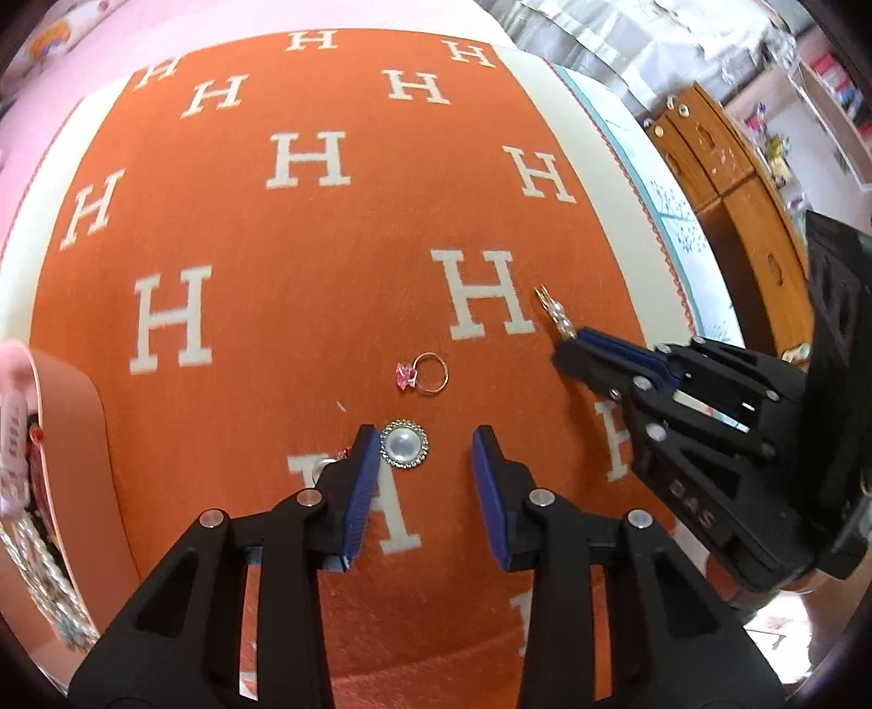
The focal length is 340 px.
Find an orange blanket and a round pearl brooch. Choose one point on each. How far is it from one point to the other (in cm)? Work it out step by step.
Orange blanket: at (327, 262), depth: about 14.2 cm
Round pearl brooch: at (405, 443), depth: about 12.9 cm
Difference across the image: about 8.4 cm
Depth difference = 14.2 - 12.9 = 1.3 cm
Total distance = sqrt(difference across the image^2 + depth difference^2) = sqrt(8.4^2 + 1.3^2) = 8.5 cm
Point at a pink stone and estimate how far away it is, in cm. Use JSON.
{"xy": [423, 374], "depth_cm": 14.0}
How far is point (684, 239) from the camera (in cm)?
24.2
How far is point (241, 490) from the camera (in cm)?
10.7
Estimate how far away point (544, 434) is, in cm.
14.7
